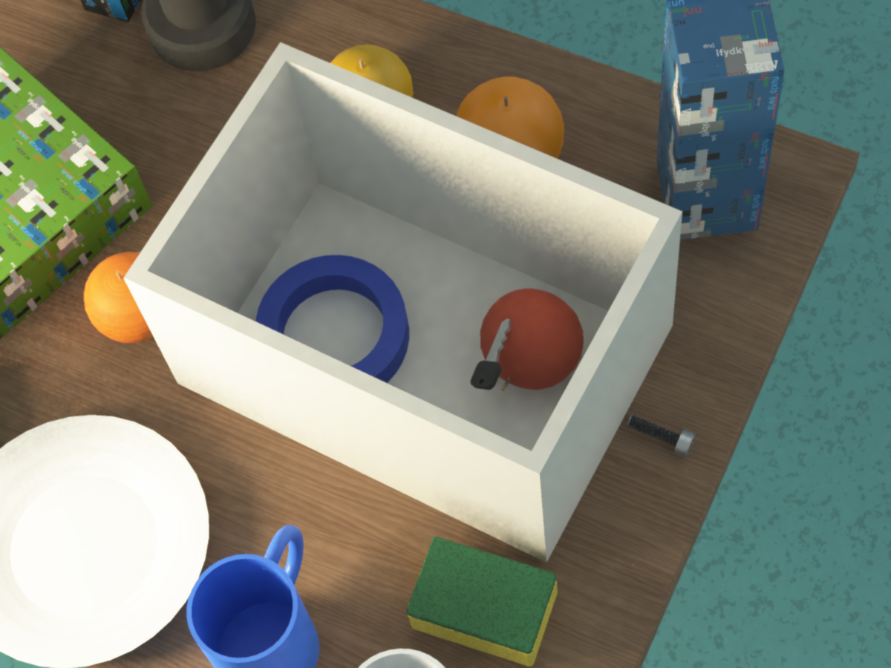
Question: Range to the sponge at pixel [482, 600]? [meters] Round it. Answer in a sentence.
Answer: It's about 1.2m away.

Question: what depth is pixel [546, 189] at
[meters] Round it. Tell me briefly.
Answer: 1.2m or so.

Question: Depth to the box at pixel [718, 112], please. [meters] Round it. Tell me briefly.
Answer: Somewhere near 1.2m.

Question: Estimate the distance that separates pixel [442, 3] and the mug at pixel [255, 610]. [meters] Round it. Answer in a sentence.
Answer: They're about 1.5m apart.

